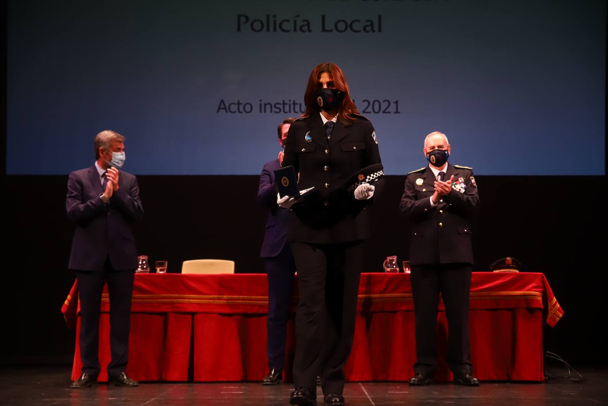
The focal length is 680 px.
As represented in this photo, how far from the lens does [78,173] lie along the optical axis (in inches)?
178

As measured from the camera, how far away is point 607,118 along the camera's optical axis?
6301 millimetres

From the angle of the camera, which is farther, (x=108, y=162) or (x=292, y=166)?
(x=108, y=162)

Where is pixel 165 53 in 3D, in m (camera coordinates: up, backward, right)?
(1.39, -6.32, -1.29)

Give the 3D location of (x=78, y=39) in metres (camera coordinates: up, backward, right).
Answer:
(1.51, -6.27, -2.08)

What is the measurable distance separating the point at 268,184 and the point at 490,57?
287 cm

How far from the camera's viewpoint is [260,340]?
4699 mm

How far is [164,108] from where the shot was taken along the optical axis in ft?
20.7

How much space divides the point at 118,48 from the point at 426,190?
3.35 metres

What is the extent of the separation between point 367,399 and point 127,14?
432cm

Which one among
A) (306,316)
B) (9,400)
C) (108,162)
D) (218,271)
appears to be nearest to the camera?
(306,316)

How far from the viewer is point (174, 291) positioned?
4719 millimetres

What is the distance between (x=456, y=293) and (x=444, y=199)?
613mm

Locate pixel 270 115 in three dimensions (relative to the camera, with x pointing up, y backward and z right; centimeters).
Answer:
(82, -636, -31)

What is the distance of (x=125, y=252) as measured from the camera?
4.42m

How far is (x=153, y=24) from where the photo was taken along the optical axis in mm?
6320

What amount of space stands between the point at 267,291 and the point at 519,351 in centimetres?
176

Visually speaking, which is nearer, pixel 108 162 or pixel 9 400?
pixel 9 400

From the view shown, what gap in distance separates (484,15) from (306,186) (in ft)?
12.5

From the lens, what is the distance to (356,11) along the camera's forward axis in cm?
634

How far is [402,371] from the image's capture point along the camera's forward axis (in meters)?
4.65

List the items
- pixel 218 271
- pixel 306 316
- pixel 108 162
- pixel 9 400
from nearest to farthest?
1. pixel 306 316
2. pixel 9 400
3. pixel 108 162
4. pixel 218 271

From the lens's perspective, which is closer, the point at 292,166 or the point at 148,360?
the point at 292,166
